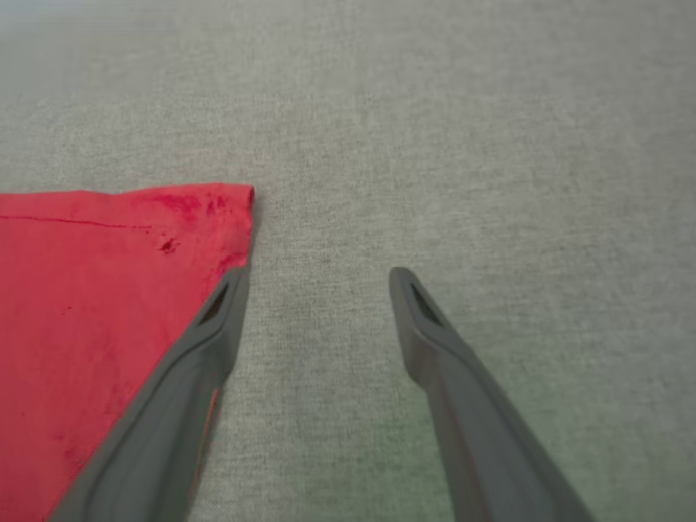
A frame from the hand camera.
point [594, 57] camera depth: 16.6 centimeters.
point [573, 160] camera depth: 14.5 centimeters.
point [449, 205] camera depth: 14.1 centimeters.
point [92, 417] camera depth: 12.1 centimeters.
